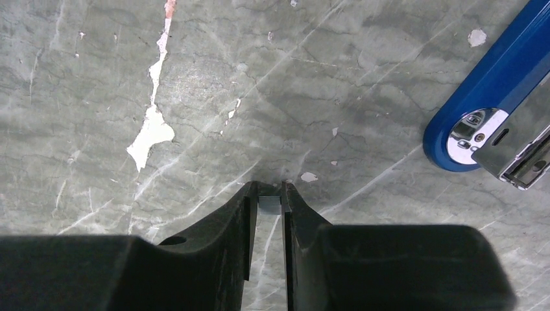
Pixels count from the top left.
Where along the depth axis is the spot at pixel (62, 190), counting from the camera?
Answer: 15.4 cm
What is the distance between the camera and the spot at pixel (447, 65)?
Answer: 11.9 cm
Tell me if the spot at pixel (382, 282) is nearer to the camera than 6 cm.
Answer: yes
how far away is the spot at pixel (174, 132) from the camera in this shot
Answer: 13.6 cm
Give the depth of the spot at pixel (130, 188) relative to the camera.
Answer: 15.3 cm
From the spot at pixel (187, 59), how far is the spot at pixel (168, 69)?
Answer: 0.9 cm
